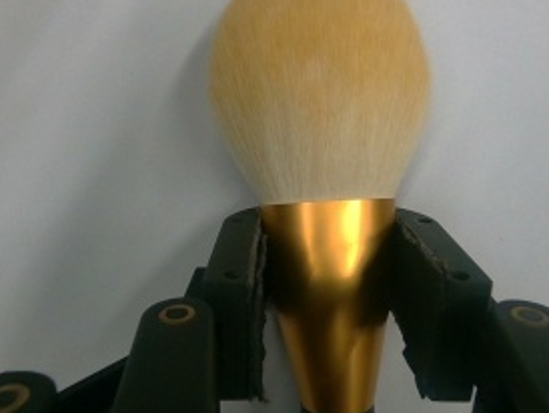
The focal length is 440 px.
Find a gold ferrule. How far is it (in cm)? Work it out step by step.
Position in the image: (327, 271)
Endpoints: (277, 311), (387, 306)
Apparent size = √((387 - 277)² + (311 - 306)²) = 110 px
Real size ≈ 2.1 cm
Depth = focal length × real size / apparent size = 440 × 2.1 / 110 = 8.4 cm
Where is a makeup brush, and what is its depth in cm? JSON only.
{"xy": [321, 73], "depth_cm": 6.7}
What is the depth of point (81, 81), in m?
0.113
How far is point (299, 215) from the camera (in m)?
0.077
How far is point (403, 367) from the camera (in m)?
0.110
